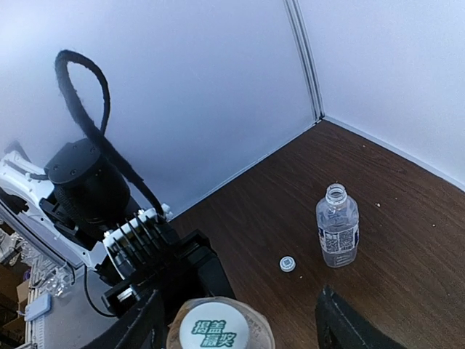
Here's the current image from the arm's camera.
If the image were flipped top to bottom before planning, on which side, left or right, would the bottle at (x=336, y=210) appear? right
Would nudging the bottle at (x=336, y=210) rightward in the camera's view give it more room from the white cap at (x=213, y=325)? yes
